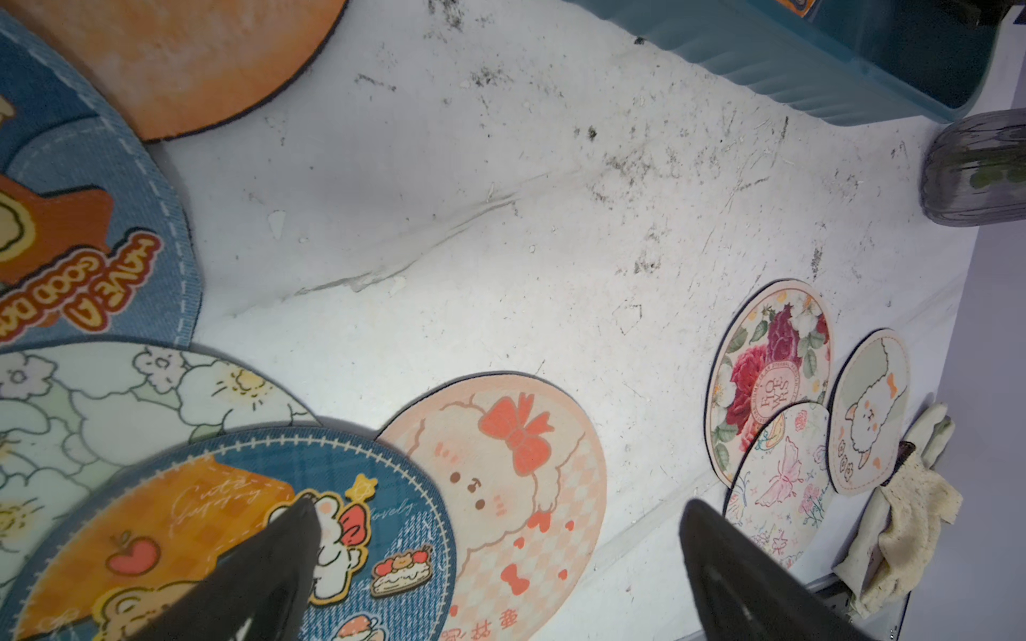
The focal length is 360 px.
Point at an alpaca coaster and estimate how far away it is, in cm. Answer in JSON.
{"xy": [868, 412], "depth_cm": 39.8}
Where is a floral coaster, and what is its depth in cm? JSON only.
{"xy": [139, 399], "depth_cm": 14.1}
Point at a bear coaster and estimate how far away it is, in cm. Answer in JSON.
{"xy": [193, 499], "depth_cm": 15.2}
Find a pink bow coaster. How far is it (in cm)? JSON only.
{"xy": [499, 487], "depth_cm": 21.7}
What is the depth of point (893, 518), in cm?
43.3
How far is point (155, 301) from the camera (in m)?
0.138
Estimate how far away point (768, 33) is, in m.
0.167
